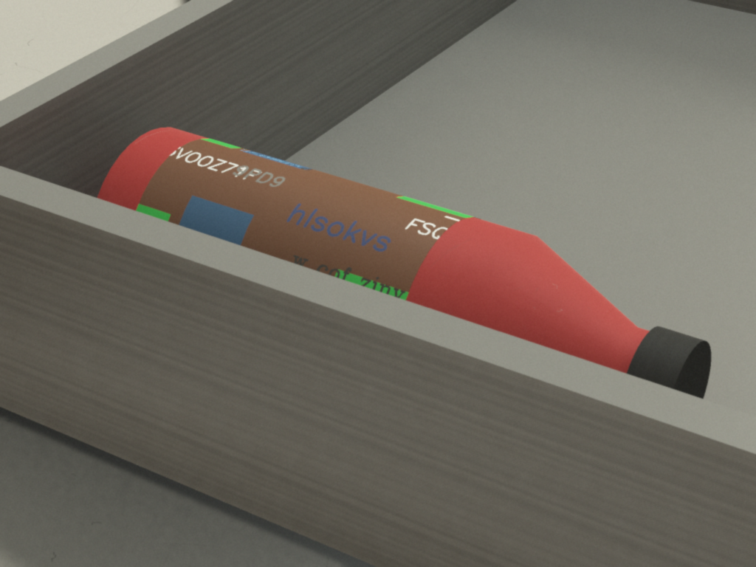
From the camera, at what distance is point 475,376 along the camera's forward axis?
36.2 centimetres

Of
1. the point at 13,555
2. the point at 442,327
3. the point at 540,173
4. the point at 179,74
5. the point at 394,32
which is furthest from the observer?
the point at 394,32

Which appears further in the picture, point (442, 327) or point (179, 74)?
point (179, 74)

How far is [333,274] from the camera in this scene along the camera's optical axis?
0.439m

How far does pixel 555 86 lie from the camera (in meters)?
0.648

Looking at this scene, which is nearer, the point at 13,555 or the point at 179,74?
the point at 13,555

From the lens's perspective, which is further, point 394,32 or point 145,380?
point 394,32

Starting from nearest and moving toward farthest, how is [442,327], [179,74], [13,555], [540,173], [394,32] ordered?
[442,327] < [13,555] < [179,74] < [540,173] < [394,32]

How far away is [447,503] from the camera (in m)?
0.387

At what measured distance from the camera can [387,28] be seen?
2.076 ft

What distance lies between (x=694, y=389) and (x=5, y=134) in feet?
0.680

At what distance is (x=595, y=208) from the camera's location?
1.847 ft

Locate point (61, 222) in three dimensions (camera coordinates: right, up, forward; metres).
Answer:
(-0.082, 0.016, 0.417)

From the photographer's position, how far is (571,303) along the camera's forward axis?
423 millimetres

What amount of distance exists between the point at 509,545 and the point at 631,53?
1.121 ft

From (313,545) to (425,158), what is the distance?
8.34 inches

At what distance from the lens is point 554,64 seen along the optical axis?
66.6 cm

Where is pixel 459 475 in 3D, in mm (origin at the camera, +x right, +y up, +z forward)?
(19, -45, 380)

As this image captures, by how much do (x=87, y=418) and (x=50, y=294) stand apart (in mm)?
39

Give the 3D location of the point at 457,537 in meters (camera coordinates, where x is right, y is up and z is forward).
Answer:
(0.019, -0.062, 0.390)

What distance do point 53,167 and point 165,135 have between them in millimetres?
35

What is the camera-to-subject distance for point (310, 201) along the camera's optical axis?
1.485 feet

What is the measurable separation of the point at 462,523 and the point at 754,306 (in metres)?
0.165
